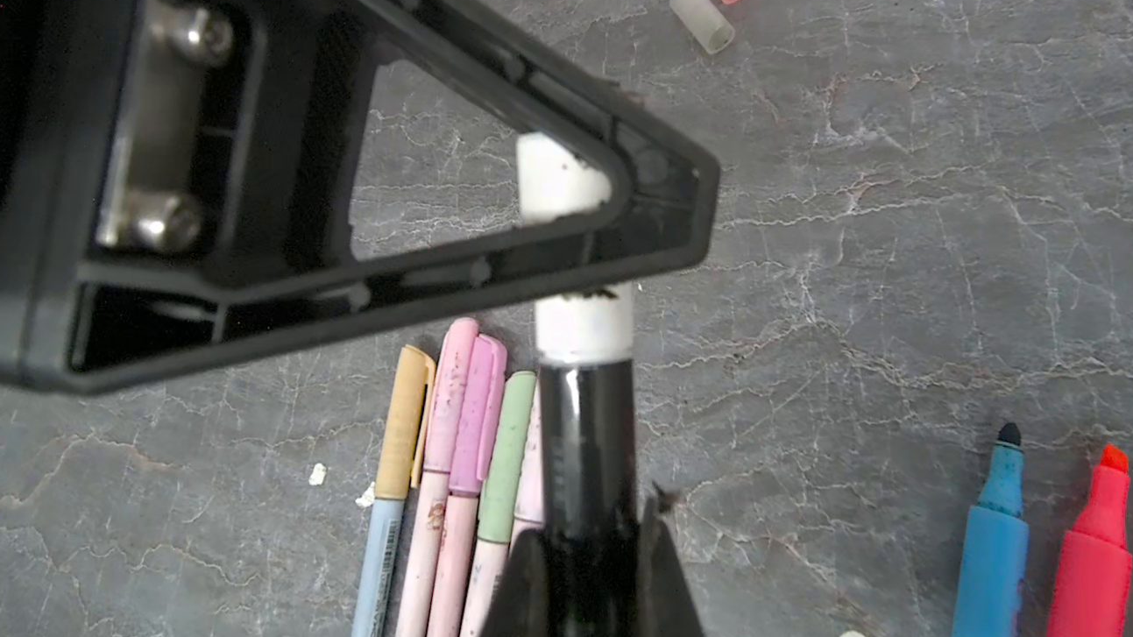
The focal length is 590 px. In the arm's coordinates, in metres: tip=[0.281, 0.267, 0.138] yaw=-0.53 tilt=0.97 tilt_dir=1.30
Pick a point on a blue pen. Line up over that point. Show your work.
Blue pen: at (997, 533)
Going straight down, the gripper lands at: (585, 569)
Gap right in the image ≈ 0.082 m
Gap up in the image ≈ 0.008 m
Image right, in the arm's axes = (cos(yaw), sin(yaw)) = (cos(-0.53), sin(-0.53)) = (0.863, -0.506)
Image up, in the arm's axes = (-sin(yaw), cos(yaw)) = (0.506, 0.863)
Move = gap right × image right + gap up × image up = 0.082 × (0.863, -0.506) + 0.008 × (0.506, 0.863) = (0.075, -0.035) m
Goal = tip + move = (0.281, 0.267) + (0.075, -0.035) = (0.356, 0.232) m
Distance to move = √(0.075² + (-0.035)²) = 0.083 m
Lined up before the move (within 0.02 m)? 0.083 ≥ 0.02, so no
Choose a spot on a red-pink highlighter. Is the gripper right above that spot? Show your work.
Red-pink highlighter: at (1096, 565)
Going straight down, the gripper lands at: (585, 569)
Gap right in the image ≈ 0.103 m
Gap up in the image ≈ 0.000 m
Image right, in the arm's axes = (cos(yaw), sin(yaw)) = (cos(-0.53), sin(-0.53)) = (0.863, -0.506)
Image up, in the arm's axes = (-sin(yaw), cos(yaw)) = (0.506, 0.863)
Move = gap right × image right + gap up × image up = 0.103 × (0.863, -0.506) + 0.000 × (0.506, 0.863) = (0.089, -0.052) m
Goal = tip + move = (0.281, 0.267) + (0.089, -0.052) = (0.370, 0.215) m
Distance to move = √(0.089² + (-0.052)²) = 0.103 m
Lined up (within 0.02 m)? 0.103 ≥ 0.02, so no
